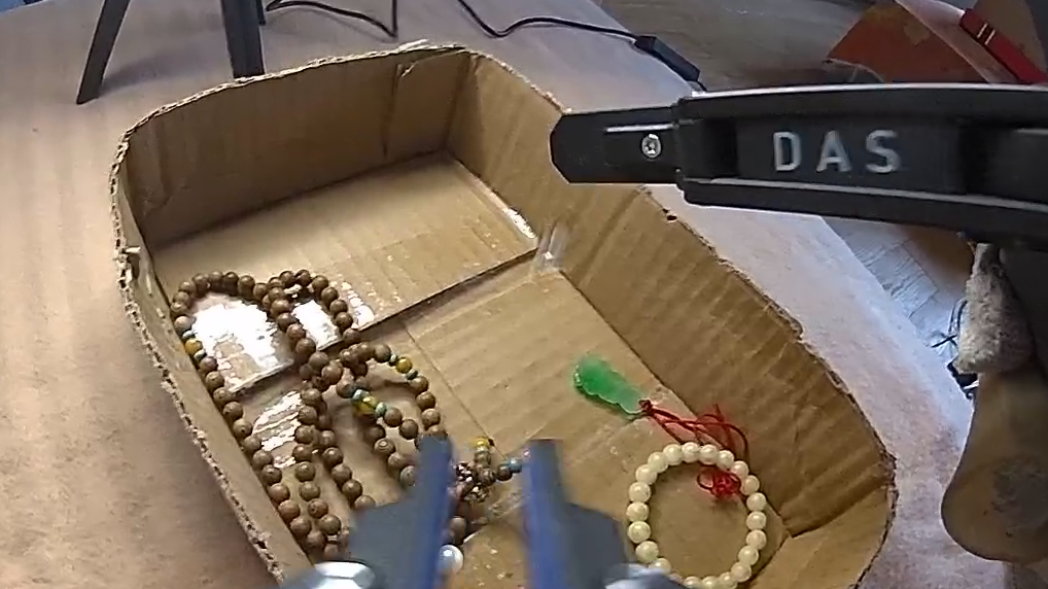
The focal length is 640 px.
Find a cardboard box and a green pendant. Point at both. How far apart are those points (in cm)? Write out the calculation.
Cardboard box: pixel (294, 126), depth ~ 24.8 cm
Green pendant: pixel (609, 383), depth ~ 24.4 cm
Difference in the image plane ~ 16.5 cm
Depth difference = 24.8 - 24.4 = 0.4 cm
Straight-line distance = sqrt(difference in the image plane**2 + depth difference**2) = sqrt(16.5**2 + 0.4**2) = 16.5 cm
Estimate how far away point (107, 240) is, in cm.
24.1
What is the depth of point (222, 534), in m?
0.182
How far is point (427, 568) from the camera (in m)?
0.081
